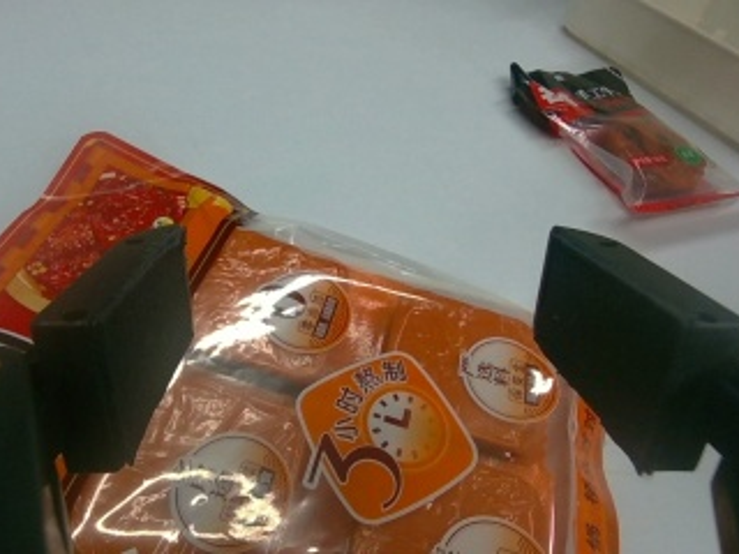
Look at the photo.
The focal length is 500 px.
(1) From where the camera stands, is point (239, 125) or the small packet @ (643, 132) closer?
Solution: point (239, 125)
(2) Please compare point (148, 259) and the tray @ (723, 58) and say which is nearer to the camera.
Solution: point (148, 259)
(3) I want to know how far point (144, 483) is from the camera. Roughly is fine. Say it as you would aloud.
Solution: six inches
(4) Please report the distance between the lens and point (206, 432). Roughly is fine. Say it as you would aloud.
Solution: six inches
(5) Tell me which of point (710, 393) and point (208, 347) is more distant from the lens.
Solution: point (208, 347)
